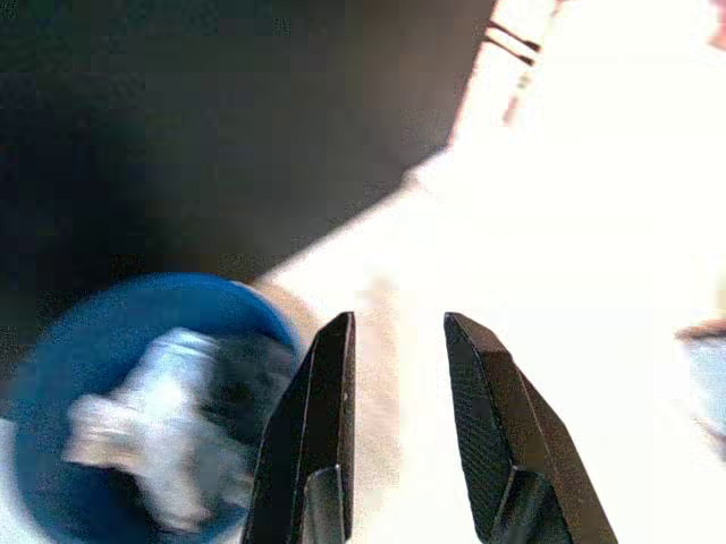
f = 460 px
Which is further off, the surface at (521, 379) or the surface at (607, 390)? Answer in a sentence.
Of the two, the surface at (521, 379) and the surface at (607, 390), the farther is the surface at (607, 390).

How far from the camera would you say the surface at (639, 308) is in cm? Answer in a sentence.
In this image, the depth of the surface at (639, 308) is roughly 87.7 cm.

Calculate the distance from the surface at (639, 308) to the surface at (412, 236). (in cm) Answer in a sentence.
The surface at (639, 308) and the surface at (412, 236) sit about 45.0 cm from each other.

How far is the surface at (607, 390) away from the surface at (290, 244) in cm? Answer in a sentence.
A straight line from the surface at (607, 390) to the surface at (290, 244) would be 59.9 cm long.

What is the distance between the surface at (521, 379) and the surface at (678, 356), measured point to point in cm? Answer in a sentence.
The straight-line distance between the surface at (521, 379) and the surface at (678, 356) is 94.1 cm.

Along the viewing direction, how far away is the surface at (678, 356) in cm? Answer in a sentence.
The z-distance from the camera to the surface at (678, 356) is 83.9 cm.

